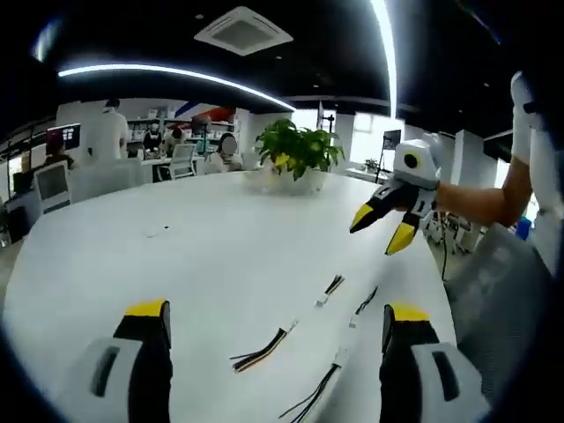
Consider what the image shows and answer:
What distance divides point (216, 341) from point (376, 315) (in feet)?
0.651

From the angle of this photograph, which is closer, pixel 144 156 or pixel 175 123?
pixel 144 156

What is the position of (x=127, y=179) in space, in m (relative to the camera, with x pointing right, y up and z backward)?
(-0.837, 0.219, -0.747)

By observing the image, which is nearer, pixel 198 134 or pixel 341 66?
pixel 341 66

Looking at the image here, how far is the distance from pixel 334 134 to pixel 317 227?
44.8 cm

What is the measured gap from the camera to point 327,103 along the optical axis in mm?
4710

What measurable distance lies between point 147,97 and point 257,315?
20.780ft

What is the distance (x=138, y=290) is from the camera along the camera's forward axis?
7.43 inches

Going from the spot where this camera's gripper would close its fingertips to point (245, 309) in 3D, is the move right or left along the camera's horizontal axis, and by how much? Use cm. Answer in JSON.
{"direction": "left", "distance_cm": 3.9}

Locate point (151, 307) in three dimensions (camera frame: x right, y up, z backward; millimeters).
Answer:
(-71, -48, -76)

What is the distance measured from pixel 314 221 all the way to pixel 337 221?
3.05 inches

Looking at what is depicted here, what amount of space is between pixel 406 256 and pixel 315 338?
0.320 metres

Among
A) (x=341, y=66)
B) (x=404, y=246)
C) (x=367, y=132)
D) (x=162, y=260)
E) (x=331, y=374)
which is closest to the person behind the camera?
(x=331, y=374)

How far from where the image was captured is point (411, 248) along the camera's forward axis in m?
0.393

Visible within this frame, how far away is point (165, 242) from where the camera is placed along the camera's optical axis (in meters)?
0.316

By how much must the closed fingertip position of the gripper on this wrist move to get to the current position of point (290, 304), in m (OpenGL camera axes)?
(0.015, -0.057, -0.095)

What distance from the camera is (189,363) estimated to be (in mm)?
120

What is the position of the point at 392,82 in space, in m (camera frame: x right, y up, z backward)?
(2.099, 2.559, -2.283)

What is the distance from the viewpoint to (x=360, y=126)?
4.501 meters

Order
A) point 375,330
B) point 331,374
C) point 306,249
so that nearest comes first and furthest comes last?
point 331,374 < point 375,330 < point 306,249

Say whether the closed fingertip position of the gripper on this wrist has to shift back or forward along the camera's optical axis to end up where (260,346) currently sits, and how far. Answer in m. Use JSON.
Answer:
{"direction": "forward", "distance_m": 0.032}

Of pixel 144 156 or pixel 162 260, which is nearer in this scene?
pixel 162 260

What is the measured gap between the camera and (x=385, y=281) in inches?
10.63

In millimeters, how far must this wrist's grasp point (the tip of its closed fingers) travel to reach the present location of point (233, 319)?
102

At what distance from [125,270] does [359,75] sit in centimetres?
441.7

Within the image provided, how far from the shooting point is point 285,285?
0.255 m

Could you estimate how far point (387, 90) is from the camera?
9.707 ft
